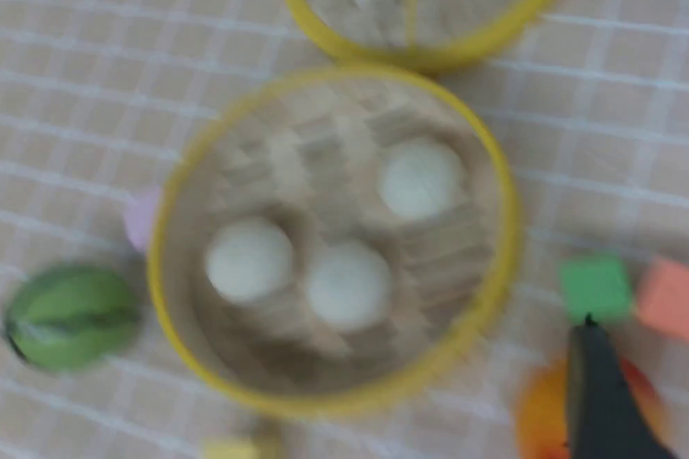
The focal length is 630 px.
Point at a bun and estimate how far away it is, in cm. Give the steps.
Position in the image: (419, 177)
Edge pixels: (380, 178), (463, 178)
Apparent size = 463 - 380 = 83 px
True size ≈ 5.2 cm
Depth = focal length · true size / apparent size = 630 · 5.2 / 83 = 39.5 cm
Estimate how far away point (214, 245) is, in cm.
39.9
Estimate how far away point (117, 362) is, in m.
0.453
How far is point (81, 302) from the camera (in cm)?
38.9
